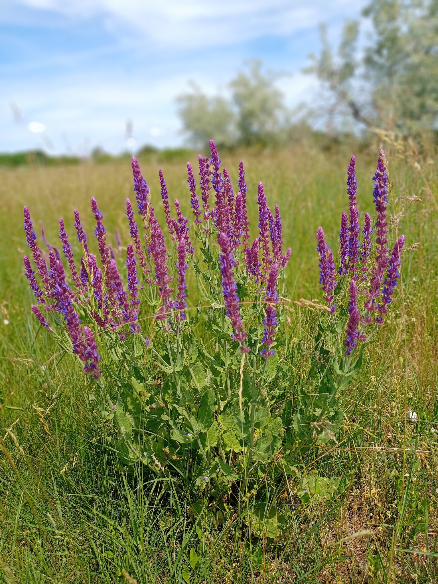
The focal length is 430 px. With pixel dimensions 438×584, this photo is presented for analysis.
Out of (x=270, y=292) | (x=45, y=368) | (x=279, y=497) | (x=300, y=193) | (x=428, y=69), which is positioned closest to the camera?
(x=270, y=292)

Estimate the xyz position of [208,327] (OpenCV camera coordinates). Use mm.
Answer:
(-57, 192, 2289)

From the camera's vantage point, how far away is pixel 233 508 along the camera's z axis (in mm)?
2213

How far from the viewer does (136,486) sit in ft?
8.09

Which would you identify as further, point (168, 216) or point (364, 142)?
point (364, 142)

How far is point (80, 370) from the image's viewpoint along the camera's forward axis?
9.61 feet

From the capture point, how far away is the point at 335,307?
2312 millimetres

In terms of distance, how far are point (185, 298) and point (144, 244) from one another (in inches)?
48.1

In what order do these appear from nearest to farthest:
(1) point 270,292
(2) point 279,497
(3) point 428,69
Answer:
1. (1) point 270,292
2. (2) point 279,497
3. (3) point 428,69

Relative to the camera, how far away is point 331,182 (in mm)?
6641

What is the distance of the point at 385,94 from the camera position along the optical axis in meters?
12.9

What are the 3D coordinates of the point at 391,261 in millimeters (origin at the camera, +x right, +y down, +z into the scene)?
(850, -149, 2098)

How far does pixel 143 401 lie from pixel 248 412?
1.99 feet

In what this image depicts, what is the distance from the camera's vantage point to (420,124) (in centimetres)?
1144

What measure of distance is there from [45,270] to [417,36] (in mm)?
14607

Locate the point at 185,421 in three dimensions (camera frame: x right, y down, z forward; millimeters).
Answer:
(-172, 658, 2172)

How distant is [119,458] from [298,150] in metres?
10.5

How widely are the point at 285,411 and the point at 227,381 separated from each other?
39 centimetres

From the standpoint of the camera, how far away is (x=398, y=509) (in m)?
2.07

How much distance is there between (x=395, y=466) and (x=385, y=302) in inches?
36.5

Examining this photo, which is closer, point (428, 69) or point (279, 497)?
point (279, 497)

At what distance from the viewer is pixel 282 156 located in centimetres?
1072
